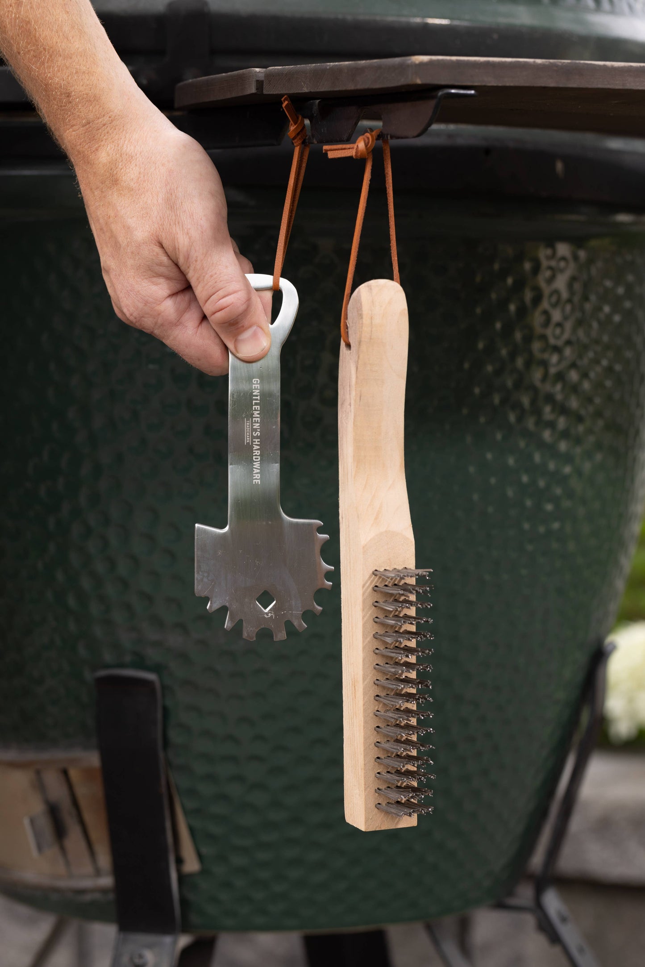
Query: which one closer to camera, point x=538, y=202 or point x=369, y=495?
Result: point x=369, y=495
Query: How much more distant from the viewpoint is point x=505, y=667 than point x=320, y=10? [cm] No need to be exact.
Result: 19
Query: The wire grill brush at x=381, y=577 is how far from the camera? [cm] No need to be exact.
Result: 79
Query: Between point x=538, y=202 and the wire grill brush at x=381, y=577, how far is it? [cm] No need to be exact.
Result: 31
